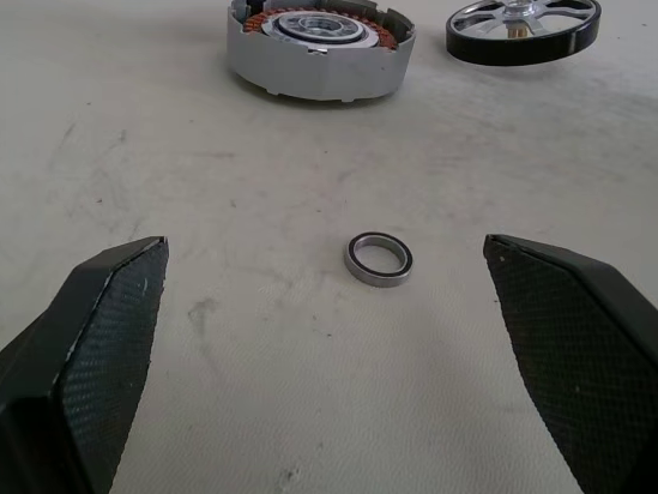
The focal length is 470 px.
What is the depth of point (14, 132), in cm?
18.5
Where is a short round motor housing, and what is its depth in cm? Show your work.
Location: (287, 67)
Opposite edges: (228, 35), (409, 57)
Size in pixels = sqrt((409 - 228)**2 + (57 - 35)**2) = 182 px
True size ~ 8.7 cm
Distance = focal length * true size / size in pixels = 470 * 8.7 / 182 = 22.5 cm
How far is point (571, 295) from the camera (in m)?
0.073
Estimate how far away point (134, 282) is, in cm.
8.3
